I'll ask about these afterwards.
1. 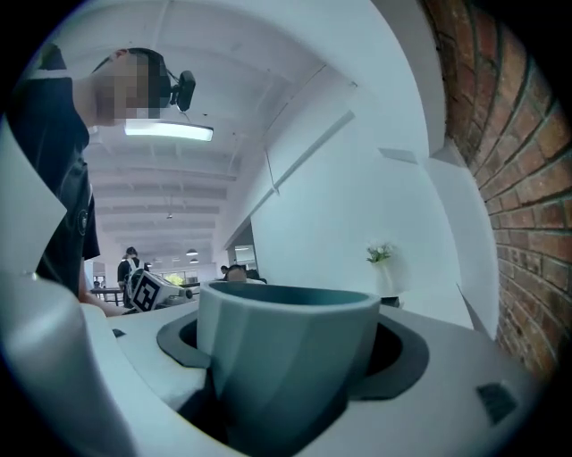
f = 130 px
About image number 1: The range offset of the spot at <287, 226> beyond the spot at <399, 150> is 1.08 meters.
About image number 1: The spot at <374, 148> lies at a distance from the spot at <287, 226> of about 1.19 meters.
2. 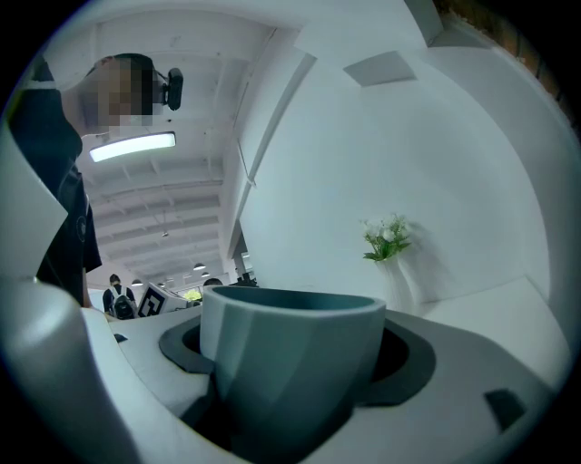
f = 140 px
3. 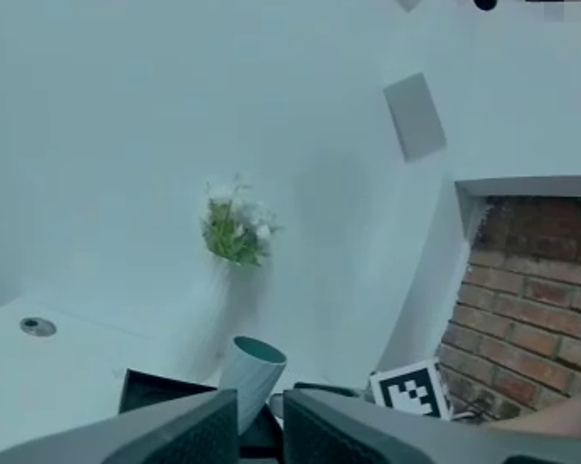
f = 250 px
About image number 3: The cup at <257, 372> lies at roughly 0.27 meters from the camera.
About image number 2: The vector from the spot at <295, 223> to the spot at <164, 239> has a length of 5.14 meters.
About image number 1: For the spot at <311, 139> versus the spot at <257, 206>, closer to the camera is the spot at <311, 139>.
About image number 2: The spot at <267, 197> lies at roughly 1.26 meters from the camera.
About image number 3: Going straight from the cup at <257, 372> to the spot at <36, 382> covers 0.30 meters.
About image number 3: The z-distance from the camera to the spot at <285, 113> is 0.61 meters.
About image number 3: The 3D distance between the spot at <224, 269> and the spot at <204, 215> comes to 0.13 meters.
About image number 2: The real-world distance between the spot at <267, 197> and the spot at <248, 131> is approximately 0.84 meters.
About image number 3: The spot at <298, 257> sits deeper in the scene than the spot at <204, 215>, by 0.15 meters.
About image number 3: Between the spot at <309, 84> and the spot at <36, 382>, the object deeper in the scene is the spot at <309, 84>.
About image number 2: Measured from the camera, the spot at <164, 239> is 3.69 meters away.
